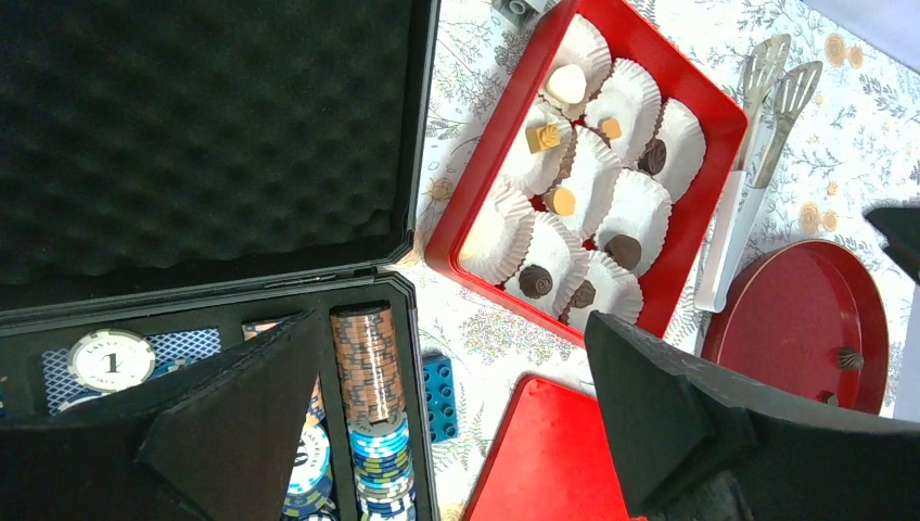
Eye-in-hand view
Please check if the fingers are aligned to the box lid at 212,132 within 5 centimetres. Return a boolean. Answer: False
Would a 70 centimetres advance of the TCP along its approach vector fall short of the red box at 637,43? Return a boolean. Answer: False
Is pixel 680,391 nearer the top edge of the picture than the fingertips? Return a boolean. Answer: False.
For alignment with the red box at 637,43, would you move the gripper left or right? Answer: Right.
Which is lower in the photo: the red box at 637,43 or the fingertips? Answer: The fingertips.
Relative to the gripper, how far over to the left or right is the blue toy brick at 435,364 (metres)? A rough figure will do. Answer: Left by 0.02 metres.
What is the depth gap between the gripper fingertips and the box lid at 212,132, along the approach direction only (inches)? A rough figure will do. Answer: About 5 inches.
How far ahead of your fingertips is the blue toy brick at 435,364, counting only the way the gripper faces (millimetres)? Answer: About 92 millimetres.
